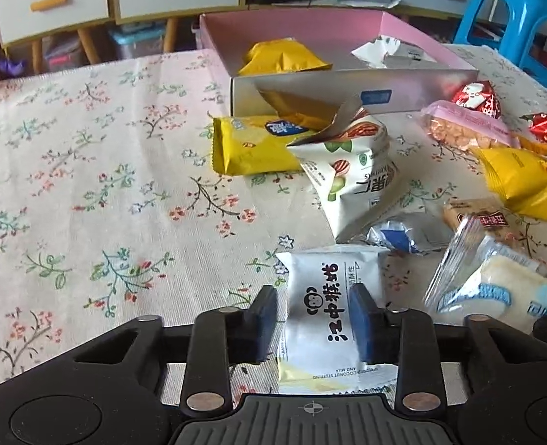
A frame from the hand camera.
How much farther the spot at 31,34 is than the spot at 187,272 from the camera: 0.612 m.
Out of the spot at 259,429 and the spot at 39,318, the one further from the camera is the spot at 39,318.
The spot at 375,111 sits 0.306 m from the camera.
